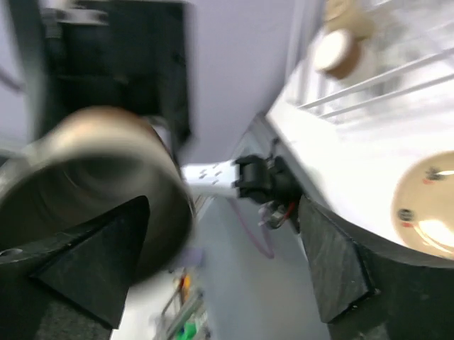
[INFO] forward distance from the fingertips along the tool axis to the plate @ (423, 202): 0.132 meters.
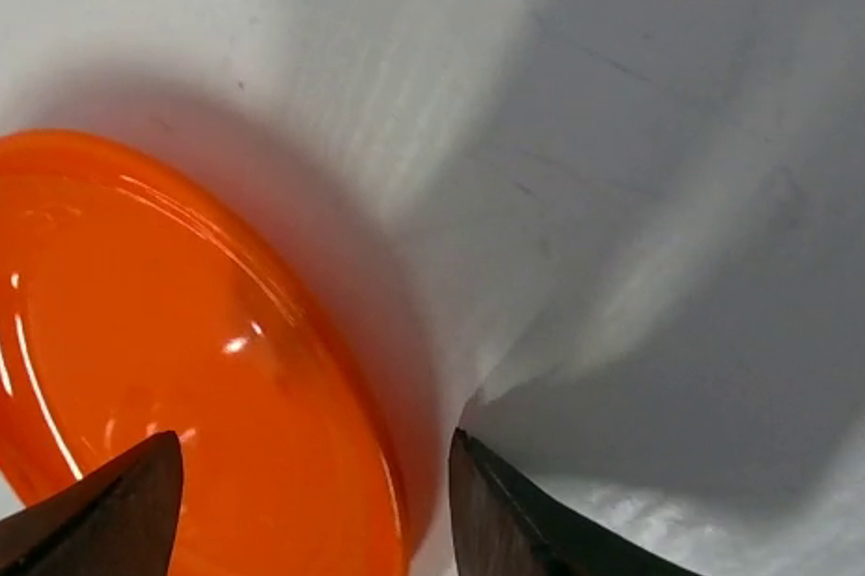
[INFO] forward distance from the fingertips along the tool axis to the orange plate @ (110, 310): 0.042 meters.
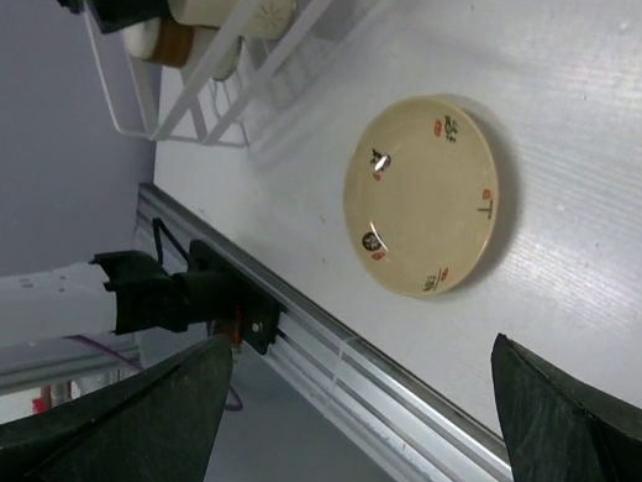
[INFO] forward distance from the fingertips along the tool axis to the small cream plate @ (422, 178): 0.232 meters.
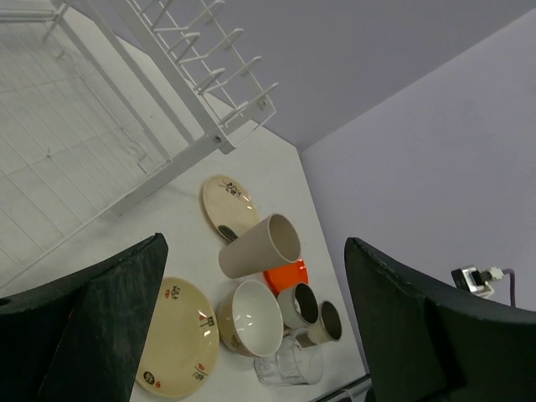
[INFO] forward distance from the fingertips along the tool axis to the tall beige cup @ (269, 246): 0.193 meters.
